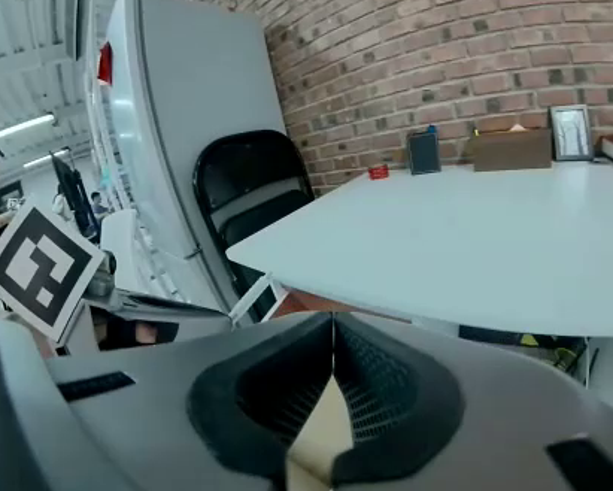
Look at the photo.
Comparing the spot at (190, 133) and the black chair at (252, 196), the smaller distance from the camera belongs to the spot at (190, 133).
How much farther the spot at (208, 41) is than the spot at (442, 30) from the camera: 6.0 inches.
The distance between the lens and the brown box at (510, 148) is 15.0 inches.
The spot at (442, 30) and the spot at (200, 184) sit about 33.5 inches from each other.
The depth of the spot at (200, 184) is 24.0 inches.
